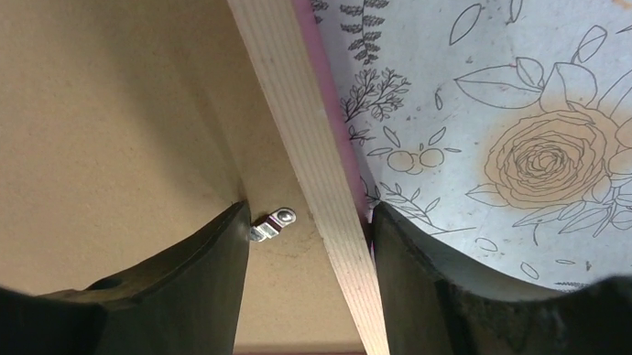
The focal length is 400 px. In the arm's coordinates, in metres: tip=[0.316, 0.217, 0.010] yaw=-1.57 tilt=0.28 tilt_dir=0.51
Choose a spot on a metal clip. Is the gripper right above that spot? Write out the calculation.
Metal clip: pixel (273, 223)
Spot straight below the gripper: (310, 211)
Offset right in the image ≈ -0.015 m
Offset up in the image ≈ -0.011 m
Image right, in the arm's axes = (cos(yaw), sin(yaw)) = (cos(-1.57), sin(-1.57)) = (0.001, -1.000)
Image up, in the arm's axes = (-sin(yaw), cos(yaw)) = (1.000, 0.001)
Move = offset right × image right + offset up × image up = -0.015 × (0.001, -1.000) + (-0.011) × (1.000, 0.001) = (-0.011, 0.015) m
Target = tip + move = (0.316, 0.217) + (-0.011, 0.015) = (0.305, 0.232) m
Distance to move = √((-0.011)² + 0.015²) = 0.019 m
Lined up (within 0.02 m)? 0.019 < 0.02, so yes
